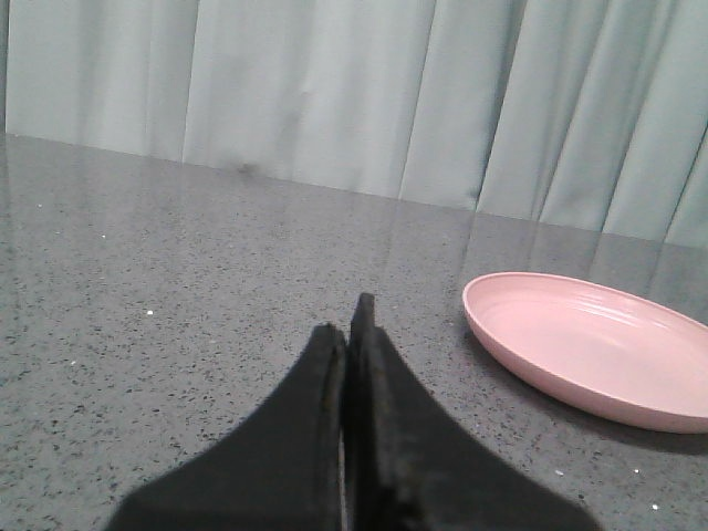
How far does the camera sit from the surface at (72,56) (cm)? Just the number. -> 74.6
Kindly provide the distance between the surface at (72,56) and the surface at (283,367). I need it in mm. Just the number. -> 639
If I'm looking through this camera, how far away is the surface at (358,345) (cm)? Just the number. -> 11.4
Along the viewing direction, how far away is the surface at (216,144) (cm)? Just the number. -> 78.1
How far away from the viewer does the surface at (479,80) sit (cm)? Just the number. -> 73.9
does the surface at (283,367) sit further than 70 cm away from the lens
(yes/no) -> no
